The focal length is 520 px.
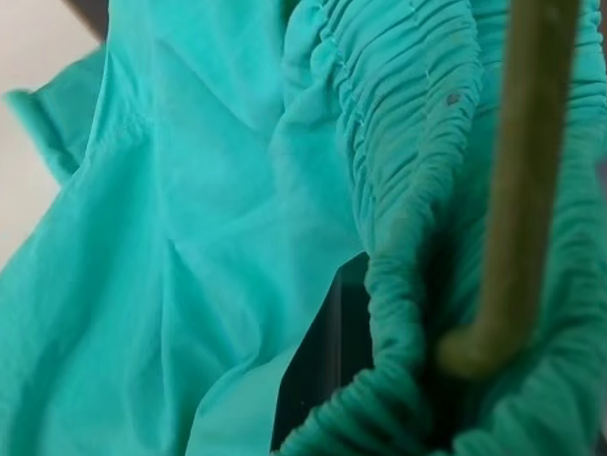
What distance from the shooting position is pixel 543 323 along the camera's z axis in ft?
0.195

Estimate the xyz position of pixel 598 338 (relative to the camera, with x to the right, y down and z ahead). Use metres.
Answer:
(0.035, 0.013, 0.059)

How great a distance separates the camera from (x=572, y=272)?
62mm

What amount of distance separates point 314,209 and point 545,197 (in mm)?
56

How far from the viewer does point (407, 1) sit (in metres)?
0.078

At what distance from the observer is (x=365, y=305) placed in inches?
2.67

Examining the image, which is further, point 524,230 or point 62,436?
point 62,436

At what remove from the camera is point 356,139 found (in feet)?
0.291

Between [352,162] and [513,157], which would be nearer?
[513,157]

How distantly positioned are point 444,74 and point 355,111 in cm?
2.0

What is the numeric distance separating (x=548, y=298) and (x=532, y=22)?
0.106 feet

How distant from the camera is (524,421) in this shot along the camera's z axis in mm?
52

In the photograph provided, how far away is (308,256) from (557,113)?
0.063 meters

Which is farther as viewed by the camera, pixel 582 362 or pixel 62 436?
pixel 62 436

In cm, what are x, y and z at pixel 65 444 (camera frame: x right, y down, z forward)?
(-7.9, 7.2, 17.9)

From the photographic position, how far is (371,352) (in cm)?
6.6

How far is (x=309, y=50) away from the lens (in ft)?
0.319
